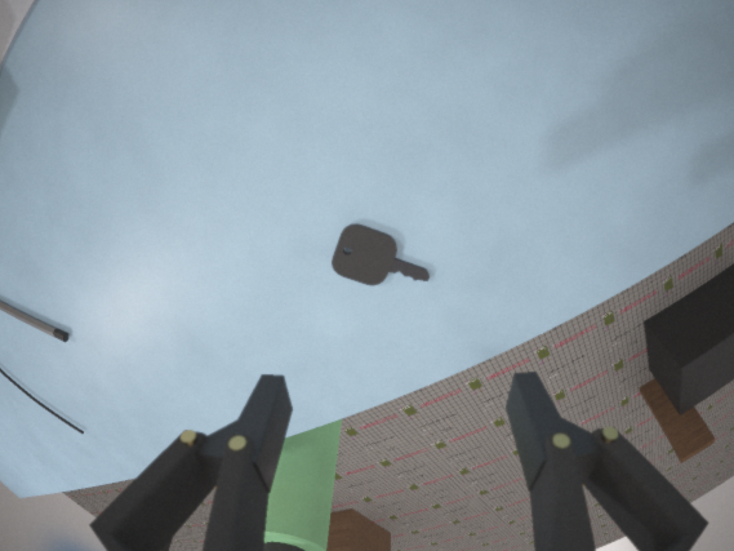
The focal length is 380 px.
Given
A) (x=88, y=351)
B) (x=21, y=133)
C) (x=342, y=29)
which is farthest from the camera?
(x=88, y=351)

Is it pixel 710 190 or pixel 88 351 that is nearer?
pixel 710 190

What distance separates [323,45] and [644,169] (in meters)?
0.164

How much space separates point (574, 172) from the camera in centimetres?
15.5

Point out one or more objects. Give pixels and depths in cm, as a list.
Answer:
- pencil (26,318): 21.7 cm
- key (370,257): 17.9 cm

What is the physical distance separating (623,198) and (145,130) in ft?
0.793

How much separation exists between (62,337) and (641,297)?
63.42 inches

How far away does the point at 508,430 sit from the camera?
61.29 inches

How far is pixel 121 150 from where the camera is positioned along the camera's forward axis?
161 mm

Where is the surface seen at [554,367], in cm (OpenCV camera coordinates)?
(74.9, 37.0, 136.2)

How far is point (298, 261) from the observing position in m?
0.186

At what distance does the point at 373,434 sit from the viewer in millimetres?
1593

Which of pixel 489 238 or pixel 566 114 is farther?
pixel 489 238

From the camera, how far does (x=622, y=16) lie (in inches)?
4.54

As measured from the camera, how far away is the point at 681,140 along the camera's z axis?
139mm

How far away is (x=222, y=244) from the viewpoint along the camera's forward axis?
0.184 meters

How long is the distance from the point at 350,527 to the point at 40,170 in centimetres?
227.3

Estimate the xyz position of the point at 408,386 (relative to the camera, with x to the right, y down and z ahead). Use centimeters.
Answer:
(2.5, 6.8, 22.3)
